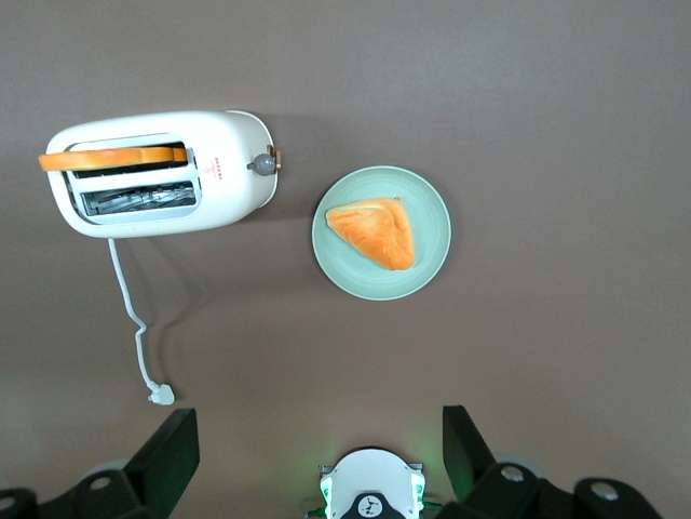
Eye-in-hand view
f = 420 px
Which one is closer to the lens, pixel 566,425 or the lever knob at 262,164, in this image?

the lever knob at 262,164

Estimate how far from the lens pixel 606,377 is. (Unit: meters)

0.682 m

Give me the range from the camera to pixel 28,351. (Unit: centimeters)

70.4 cm

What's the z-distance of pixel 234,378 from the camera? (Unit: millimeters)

706 mm

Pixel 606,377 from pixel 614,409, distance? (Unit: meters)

0.067 m

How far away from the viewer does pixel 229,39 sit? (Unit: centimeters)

54.9 cm

